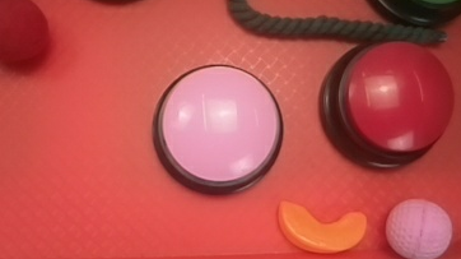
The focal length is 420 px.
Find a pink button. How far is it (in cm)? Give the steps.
Position in the image: (218, 126)
Opposite edges: (218, 65), (218, 193)
Size in the image = 193 - 65 = 128 px
Real size ≈ 8.1 cm
Distance = focal length · real size / size in the image = 420 · 8.1 / 128 = 26.6 cm
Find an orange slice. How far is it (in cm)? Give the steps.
Position in the image: (321, 230)
Opposite edges: (280, 224), (364, 236)
Size in the image = √((364 - 280)² + (236 - 224)²) = 85 px
Real size ≈ 5.9 cm
Distance = focal length · real size / size in the image = 420 · 5.9 / 85 = 29.2 cm
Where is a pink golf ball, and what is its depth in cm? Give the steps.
Position in the image: (418, 230)
Opposite edges: (386, 230), (452, 230)
Size in the image = 452 - 386 = 66 px
Real size ≈ 4.1 cm
Distance = focal length · real size / size in the image = 420 · 4.1 / 66 = 26.1 cm
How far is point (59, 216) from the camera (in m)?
0.288
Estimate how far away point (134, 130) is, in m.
0.292
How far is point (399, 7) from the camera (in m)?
0.288
